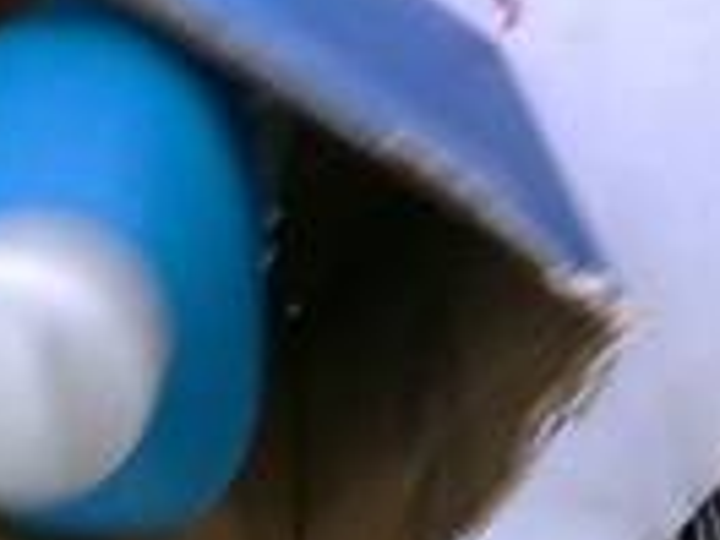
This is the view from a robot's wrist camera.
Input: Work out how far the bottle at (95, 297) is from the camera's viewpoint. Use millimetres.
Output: around 137 mm
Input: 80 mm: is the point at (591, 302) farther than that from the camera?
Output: yes
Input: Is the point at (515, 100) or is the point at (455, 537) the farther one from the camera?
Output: the point at (515, 100)
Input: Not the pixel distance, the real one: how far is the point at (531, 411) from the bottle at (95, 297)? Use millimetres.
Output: around 74 mm
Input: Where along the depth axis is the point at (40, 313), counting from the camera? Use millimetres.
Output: around 136 mm
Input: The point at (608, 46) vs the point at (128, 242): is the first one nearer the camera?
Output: no
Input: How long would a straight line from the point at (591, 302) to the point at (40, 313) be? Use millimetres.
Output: around 76 mm
